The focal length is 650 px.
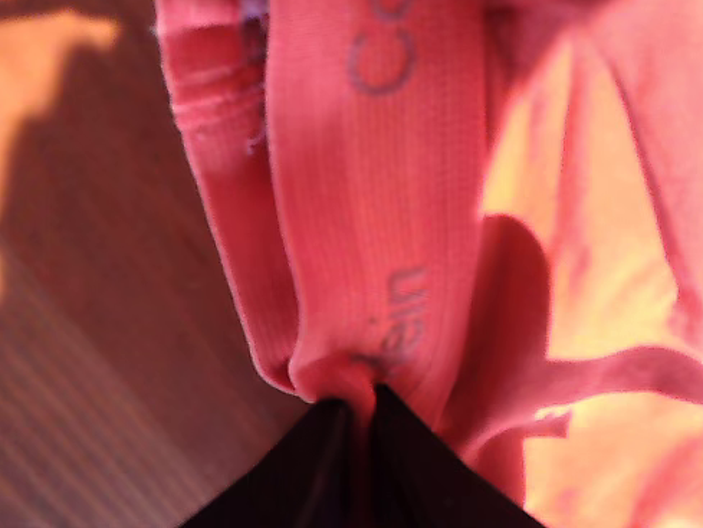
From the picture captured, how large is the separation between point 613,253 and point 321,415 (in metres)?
0.07

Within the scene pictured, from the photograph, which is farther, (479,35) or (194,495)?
(194,495)

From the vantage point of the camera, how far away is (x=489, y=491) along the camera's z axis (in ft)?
0.29

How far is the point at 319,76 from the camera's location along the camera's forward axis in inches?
4.30

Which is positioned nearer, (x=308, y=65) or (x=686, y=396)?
(x=308, y=65)

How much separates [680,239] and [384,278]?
0.200 ft

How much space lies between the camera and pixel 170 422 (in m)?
0.13

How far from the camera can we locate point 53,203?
119 millimetres

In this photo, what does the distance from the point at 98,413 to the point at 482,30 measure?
103 mm

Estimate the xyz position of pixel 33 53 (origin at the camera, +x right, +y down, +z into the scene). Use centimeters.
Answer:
(-5.4, -3.6, 11.1)

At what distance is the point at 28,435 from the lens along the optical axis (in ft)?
0.44

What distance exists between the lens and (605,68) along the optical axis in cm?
12.2

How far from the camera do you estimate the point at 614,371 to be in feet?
0.45

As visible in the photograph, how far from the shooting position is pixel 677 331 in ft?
0.45

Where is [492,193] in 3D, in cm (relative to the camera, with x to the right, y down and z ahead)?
(2.7, -1.4, 12.5)

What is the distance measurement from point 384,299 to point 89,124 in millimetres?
61

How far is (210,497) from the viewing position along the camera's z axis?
13.7 centimetres

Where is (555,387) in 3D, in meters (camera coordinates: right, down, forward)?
(0.042, 0.026, 0.135)
